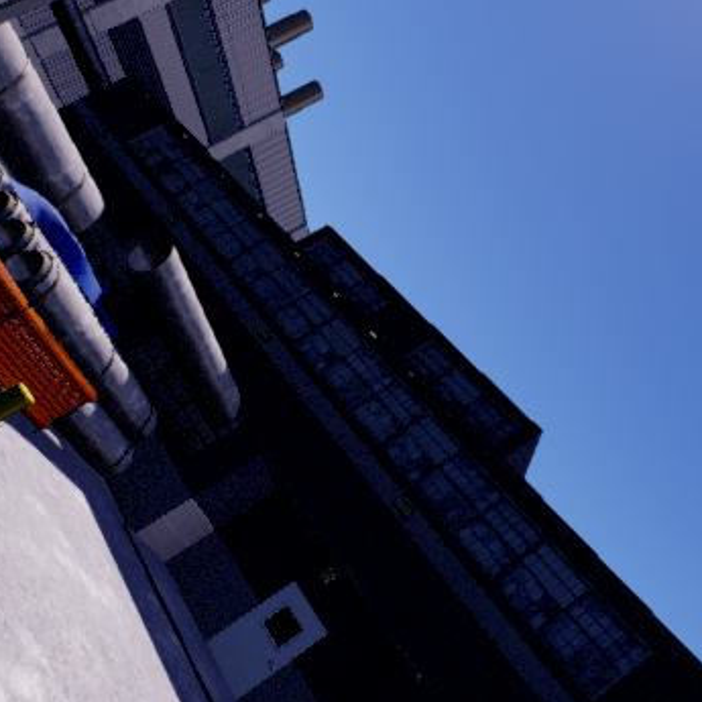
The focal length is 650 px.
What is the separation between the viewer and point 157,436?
15.8 m

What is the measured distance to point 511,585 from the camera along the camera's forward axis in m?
13.1

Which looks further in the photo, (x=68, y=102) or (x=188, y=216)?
(x=68, y=102)

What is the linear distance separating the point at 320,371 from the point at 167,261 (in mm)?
5885

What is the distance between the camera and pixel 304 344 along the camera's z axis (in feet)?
56.7

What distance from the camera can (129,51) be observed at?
2827cm

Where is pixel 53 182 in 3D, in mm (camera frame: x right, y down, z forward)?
(-7841, -4387, 16875)

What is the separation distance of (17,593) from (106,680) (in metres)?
1.77

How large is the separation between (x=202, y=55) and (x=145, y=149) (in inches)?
381

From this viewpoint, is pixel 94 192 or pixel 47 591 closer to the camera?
pixel 47 591

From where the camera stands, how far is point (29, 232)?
12.1m

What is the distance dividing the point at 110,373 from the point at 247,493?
469cm

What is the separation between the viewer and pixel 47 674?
585 cm

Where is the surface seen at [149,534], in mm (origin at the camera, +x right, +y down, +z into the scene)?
(-4744, 4302, 14729)

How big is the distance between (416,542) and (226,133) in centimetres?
2638

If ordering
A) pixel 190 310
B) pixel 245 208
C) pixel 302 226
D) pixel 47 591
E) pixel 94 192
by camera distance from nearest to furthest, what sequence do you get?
1. pixel 47 591
2. pixel 190 310
3. pixel 94 192
4. pixel 245 208
5. pixel 302 226

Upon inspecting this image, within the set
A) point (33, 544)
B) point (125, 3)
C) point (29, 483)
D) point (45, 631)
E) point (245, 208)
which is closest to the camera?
point (45, 631)

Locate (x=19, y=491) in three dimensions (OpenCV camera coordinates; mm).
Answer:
(-4466, 1894, 8378)

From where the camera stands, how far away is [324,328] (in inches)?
691

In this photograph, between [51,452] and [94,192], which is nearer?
[51,452]

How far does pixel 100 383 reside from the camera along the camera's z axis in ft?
44.9

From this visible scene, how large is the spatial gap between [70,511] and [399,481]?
7.10 meters

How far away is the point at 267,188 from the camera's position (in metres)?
37.5
